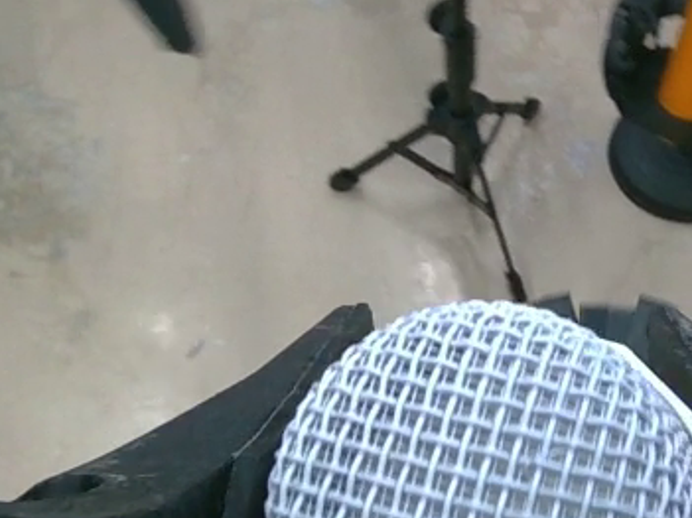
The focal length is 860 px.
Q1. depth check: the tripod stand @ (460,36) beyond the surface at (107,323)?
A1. No

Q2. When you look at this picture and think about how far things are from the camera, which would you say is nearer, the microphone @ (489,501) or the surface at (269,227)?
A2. The microphone @ (489,501)

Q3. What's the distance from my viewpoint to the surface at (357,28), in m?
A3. 0.678 metres

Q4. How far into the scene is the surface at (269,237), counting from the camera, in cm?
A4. 60.2 centimetres

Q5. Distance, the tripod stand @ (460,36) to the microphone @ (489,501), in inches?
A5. 15.5 inches

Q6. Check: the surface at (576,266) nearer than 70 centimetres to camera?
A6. Yes

